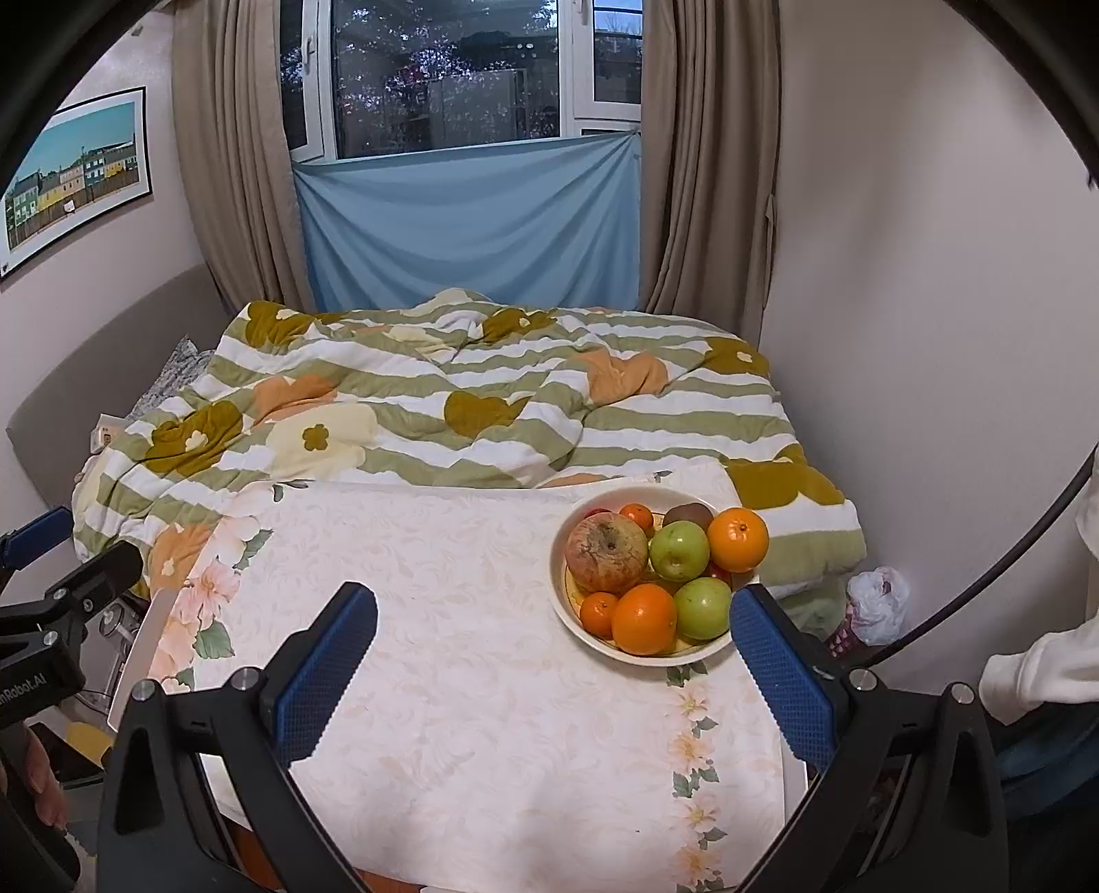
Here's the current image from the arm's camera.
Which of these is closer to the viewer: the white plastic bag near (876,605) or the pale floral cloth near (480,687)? the pale floral cloth
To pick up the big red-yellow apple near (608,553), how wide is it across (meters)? 0.071m
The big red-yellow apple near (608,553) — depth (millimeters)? 343mm
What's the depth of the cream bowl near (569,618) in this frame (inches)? 13.0in
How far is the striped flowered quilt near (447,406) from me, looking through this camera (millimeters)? 857mm
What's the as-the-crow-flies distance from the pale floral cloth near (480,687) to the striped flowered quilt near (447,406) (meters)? 0.644m
